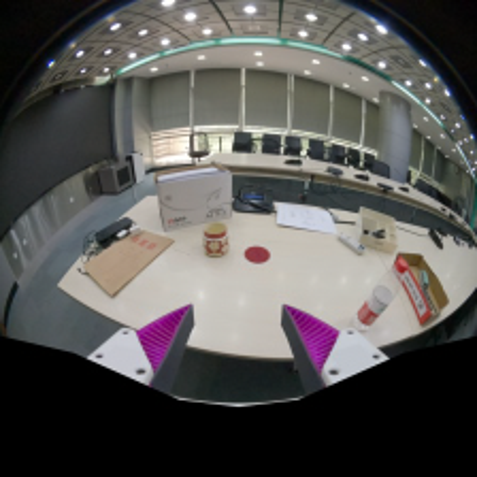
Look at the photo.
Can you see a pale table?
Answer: yes
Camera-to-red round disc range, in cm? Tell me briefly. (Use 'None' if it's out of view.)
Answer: 65.6 cm or so.
